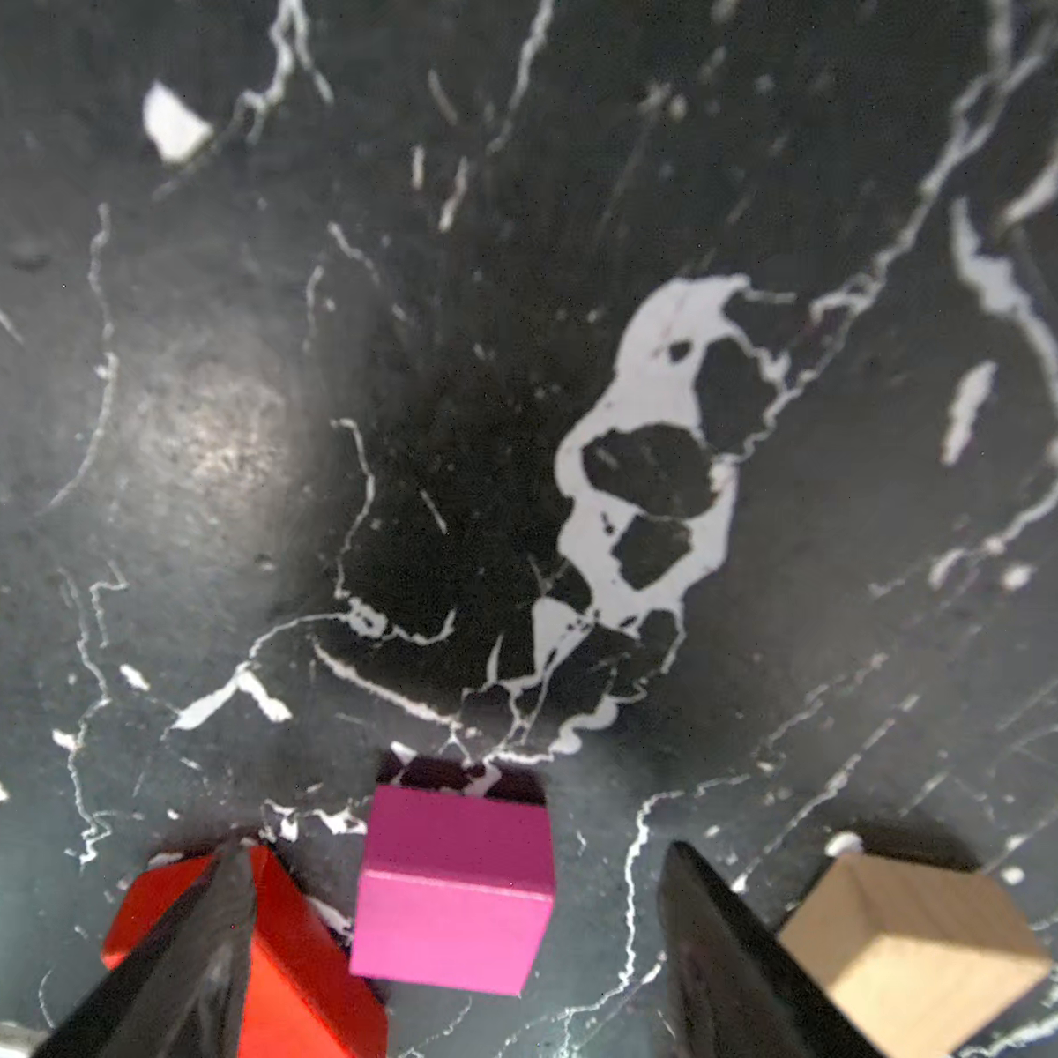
How much is the width of the magenta cube?
approx. 0.030 metres
How far is the magenta cube from where the picture was taken?
approx. 0.091 metres
